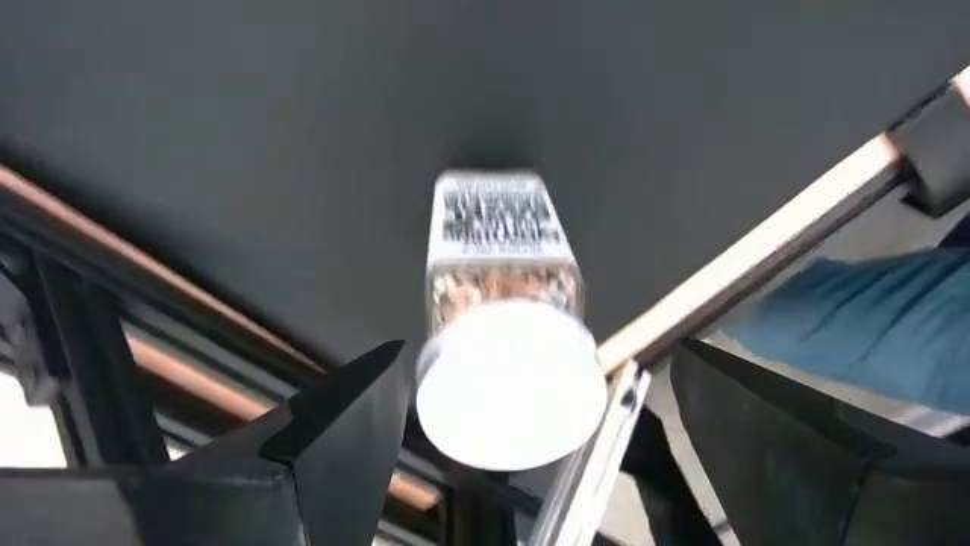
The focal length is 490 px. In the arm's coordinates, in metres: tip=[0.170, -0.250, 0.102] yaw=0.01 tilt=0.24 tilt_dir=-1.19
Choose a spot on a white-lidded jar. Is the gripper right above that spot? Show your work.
White-lidded jar: pixel (510, 373)
Where the gripper would land: (531, 354)
Error right in the image ≈ -0.005 m
Error up in the image ≈ -0.005 m
Image right, in the arm's axes = (cos(yaw), sin(yaw)) = (cos(0.01), sin(0.01)) = (1.000, 0.010)
Image up, in the arm's axes = (-sin(yaw), cos(yaw)) = (-0.010, 1.000)
Move = error right × image right + error up × image up = -0.005 × (1.000, 0.010) + (-0.005) × (-0.010, 1.000) = (-0.005, -0.005) m
Target = tip + move = (0.170, -0.250) + (-0.005, -0.005) = (0.165, -0.255) m
Distance to move = √((-0.005)² + (-0.005)²) = 0.007 m
Lined up (within 0.02 m)? 0.007 < 0.02, so yes
